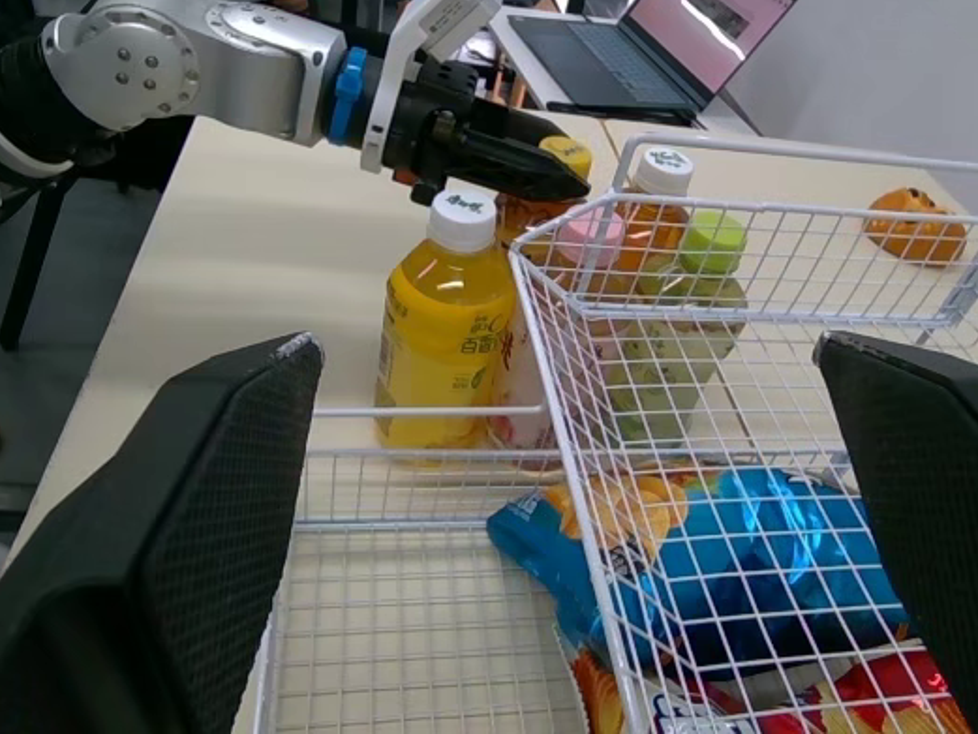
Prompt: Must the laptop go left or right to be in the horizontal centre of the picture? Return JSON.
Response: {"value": "left"}

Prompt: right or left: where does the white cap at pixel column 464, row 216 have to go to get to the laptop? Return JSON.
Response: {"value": "right"}

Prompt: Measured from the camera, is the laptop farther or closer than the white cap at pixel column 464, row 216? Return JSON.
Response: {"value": "farther"}

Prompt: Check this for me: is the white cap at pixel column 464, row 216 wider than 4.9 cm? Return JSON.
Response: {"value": false}

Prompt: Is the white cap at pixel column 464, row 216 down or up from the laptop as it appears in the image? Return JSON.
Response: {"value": "down"}

